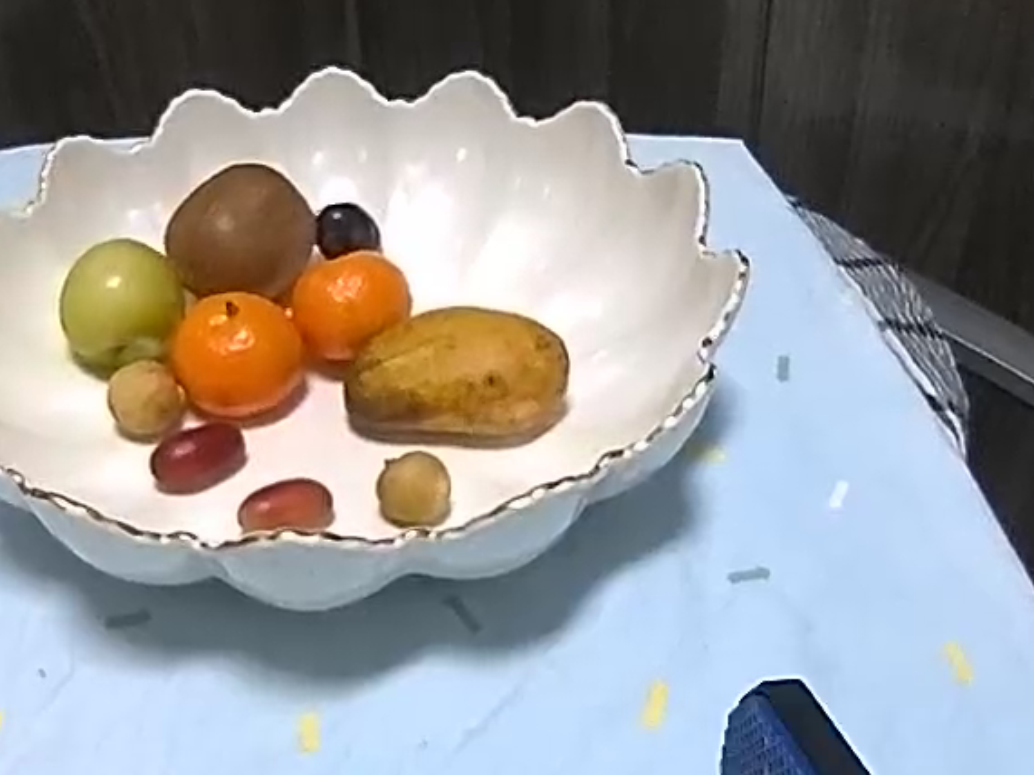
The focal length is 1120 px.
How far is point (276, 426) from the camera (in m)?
0.391
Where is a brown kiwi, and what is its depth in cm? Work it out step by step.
Position in the image: (239, 234)
Edges: (168, 227), (312, 234)
Span in the image = sqrt((312 - 168)^2 + (234 - 227)^2) = 144 px
True span: about 5.7 cm
Depth = focal length * true span / span in the image = 1120 * 5.7 / 144 = 44.3 cm
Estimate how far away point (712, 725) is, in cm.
28.5
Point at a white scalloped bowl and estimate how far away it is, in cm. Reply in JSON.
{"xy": [500, 210], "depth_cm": 45.3}
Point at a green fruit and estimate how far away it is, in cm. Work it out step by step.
Position in the image: (118, 292)
Edges: (86, 365), (151, 246)
Span in the image = sqrt((151 - 86)^2 + (365 - 246)^2) = 136 px
True span: about 5.0 cm
Depth = focal length * true span / span in the image = 1120 * 5.0 / 136 = 41.2 cm
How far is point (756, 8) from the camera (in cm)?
54.3
